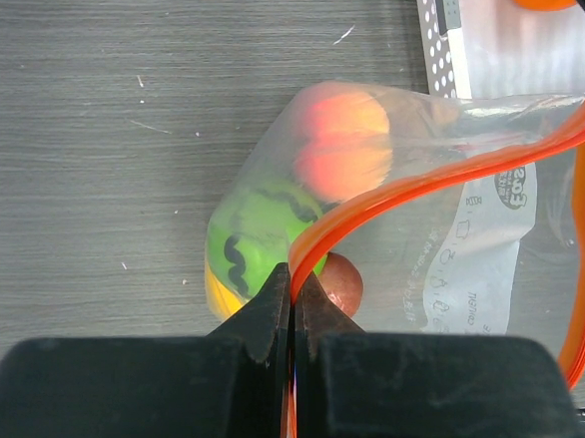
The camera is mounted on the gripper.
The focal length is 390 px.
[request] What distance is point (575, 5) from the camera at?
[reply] around 36.1 centimetres
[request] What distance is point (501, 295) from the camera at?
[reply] around 38.3 centimetres
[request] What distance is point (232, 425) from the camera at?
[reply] around 3.7 centimetres
